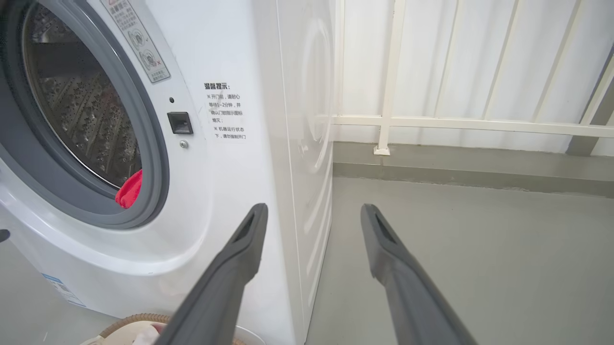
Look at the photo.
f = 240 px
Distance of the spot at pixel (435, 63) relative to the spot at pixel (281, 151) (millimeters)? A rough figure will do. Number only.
872

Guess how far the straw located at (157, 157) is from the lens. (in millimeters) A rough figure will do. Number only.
Not in view.

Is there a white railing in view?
Yes.

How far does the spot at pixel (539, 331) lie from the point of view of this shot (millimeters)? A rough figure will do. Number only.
423

